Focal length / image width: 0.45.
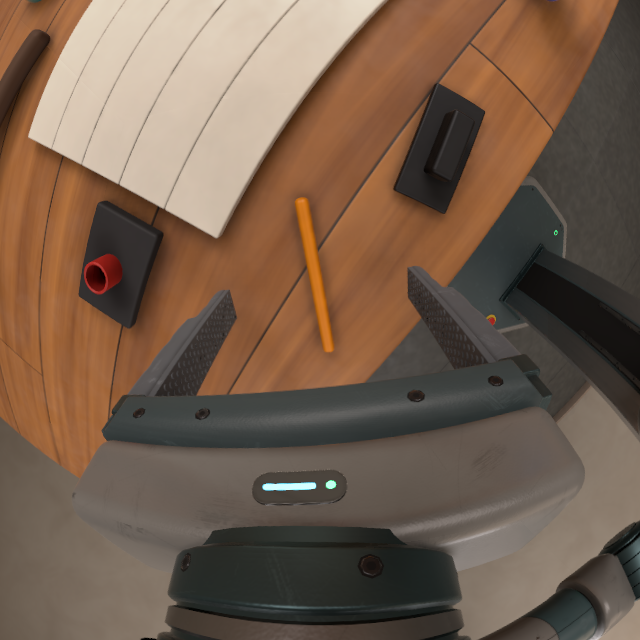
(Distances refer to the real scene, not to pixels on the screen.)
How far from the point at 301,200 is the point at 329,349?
0.123 metres

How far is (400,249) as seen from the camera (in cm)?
21.6

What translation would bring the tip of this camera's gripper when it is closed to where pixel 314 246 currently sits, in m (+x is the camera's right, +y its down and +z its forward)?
(-0.003, -0.033, -0.001)

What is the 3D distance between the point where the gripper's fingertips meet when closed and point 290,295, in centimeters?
3.5

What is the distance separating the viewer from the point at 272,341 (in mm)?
253

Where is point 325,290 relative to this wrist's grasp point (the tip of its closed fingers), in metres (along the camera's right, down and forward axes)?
(0.005, -0.004, 0.024)

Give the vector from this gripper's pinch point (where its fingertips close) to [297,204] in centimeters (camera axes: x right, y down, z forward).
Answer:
(-1.5, -6.1, -1.6)

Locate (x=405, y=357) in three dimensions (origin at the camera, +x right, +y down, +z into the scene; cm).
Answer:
(38.5, 16.9, 126.4)

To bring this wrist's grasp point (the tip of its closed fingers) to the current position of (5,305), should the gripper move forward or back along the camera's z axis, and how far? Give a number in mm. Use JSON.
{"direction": "forward", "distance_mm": 22}

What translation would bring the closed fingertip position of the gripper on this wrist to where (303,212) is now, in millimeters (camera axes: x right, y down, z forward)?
(-11, -55, -14)

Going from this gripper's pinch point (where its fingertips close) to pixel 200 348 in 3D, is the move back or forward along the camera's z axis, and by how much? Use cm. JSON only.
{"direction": "back", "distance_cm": 5.8}

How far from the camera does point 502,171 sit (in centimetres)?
18.2

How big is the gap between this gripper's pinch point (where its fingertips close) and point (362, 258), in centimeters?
4.5

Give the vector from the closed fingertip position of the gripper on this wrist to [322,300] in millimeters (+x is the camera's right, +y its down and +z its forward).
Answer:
(3, 5, 17)

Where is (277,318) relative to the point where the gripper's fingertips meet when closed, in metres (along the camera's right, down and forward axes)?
(-0.035, 0.019, 0.035)

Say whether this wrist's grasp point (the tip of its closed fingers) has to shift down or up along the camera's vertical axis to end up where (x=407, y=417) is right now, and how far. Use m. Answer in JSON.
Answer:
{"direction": "down", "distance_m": 0.043}

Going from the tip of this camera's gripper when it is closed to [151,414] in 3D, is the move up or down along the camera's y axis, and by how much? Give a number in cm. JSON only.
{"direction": "down", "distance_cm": 4.9}

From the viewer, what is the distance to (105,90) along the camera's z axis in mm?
134
